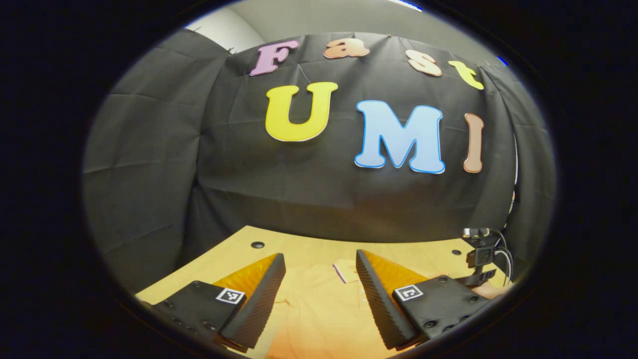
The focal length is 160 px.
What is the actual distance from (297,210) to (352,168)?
319mm

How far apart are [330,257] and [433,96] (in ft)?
3.254

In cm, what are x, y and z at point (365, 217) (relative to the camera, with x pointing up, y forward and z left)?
(-16.2, 65.5, -19.9)

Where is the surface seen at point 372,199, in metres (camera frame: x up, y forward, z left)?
(-0.072, 0.641, -0.223)

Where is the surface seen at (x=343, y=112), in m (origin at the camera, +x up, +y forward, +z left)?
(0.360, 0.642, -0.106)

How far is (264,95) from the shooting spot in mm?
722

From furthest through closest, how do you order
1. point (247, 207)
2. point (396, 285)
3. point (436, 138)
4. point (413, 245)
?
point (247, 207), point (413, 245), point (436, 138), point (396, 285)

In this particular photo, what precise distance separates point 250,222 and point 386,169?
0.723m

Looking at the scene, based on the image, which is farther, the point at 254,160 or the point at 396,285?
the point at 254,160

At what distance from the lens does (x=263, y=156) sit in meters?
0.723

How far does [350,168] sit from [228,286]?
2.073 feet

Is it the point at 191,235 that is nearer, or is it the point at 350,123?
the point at 350,123

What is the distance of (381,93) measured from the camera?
588 millimetres

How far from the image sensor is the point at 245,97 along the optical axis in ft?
2.435

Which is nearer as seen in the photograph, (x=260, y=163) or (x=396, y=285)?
(x=396, y=285)

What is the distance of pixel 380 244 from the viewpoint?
0.654 metres

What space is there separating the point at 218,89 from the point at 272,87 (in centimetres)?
49.5

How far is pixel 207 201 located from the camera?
81.1 centimetres

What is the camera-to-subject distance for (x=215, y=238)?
32.87 inches

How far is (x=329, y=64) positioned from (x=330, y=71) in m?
0.070

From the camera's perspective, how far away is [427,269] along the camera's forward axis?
418mm

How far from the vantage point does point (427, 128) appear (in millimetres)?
556

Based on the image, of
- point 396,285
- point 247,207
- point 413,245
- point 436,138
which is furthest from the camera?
point 247,207
